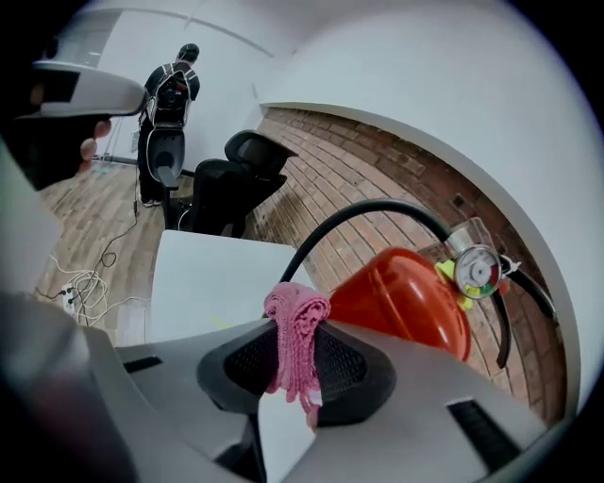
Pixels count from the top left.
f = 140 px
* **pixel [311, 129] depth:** 79cm
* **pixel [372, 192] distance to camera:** 50cm
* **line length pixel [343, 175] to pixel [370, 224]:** 28cm
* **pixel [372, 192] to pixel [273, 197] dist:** 73cm
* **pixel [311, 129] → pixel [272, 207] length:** 61cm
